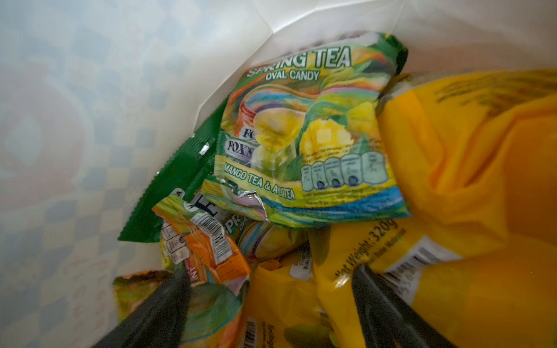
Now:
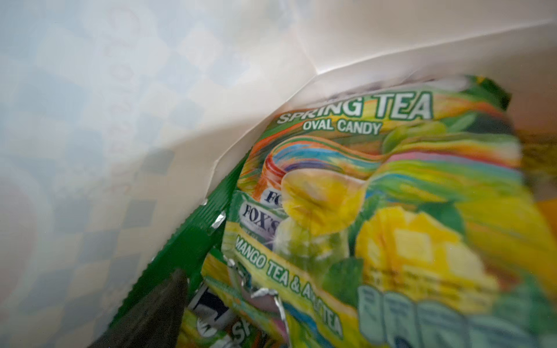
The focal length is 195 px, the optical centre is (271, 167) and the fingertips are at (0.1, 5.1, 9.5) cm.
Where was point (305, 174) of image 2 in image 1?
[269, 113]
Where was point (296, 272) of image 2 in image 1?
[267, 179]
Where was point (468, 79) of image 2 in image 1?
[378, 36]
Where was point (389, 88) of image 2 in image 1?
[327, 44]
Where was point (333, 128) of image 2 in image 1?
[287, 77]
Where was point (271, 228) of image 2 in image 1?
[248, 153]
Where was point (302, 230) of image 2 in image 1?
[270, 153]
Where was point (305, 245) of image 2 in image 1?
[272, 162]
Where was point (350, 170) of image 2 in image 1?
[299, 107]
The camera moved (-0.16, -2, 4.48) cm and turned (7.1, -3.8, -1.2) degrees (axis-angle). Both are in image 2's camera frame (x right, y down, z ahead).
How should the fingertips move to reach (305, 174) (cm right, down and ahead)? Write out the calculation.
Match in image 1: (269, 113)
Lens distortion: small, but non-square pixels can throw off triangulation
Depth by eye ≈ 8.8 cm
Right of the camera = (x − centre x) × depth ÷ focal length = (305 − 271) × 8.8 ÷ 195 = 1.5 cm
Down from the camera = (y − centre y) × depth ÷ focal length = (174 − 167) × 8.8 ÷ 195 = 0.3 cm
Offset = (right, down, depth) − fingertips = (1.5, 0.3, 8.8) − (0.1, 5.1, 9.5) = (1.4, -4.8, -0.7) cm
Between the fingers? no
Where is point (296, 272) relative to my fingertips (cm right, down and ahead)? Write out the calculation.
Match in image 1: (267, 179)
Lens distortion: small
With the camera's turn undone = (267, 179) rotated by (-7.1, 3.8, 1.2) degrees = (279, 204)
Disparity in y = 204 − 272 = -68 px
Pixels from centre = 204 − 167 = 37 px
Depth = (focal length × move down − pixels from centre × move ahead) ÷ disparity = (195 × (-2) − 37 × 4.48) ÷ (-68) = (-390 − 165.76) ÷ (-68) = -555.76 ÷ (-68) = 8.2 cm
Right of the camera ≈ 1.0 cm
Down from the camera ≈ 4.1 cm
Offset = (right, down, depth) − fingertips = (1.0, 4.1, 8.2) − (0.1, 5.1, 9.5) = (0.9, -1.0, -1.3) cm
Between the fingers? maybe
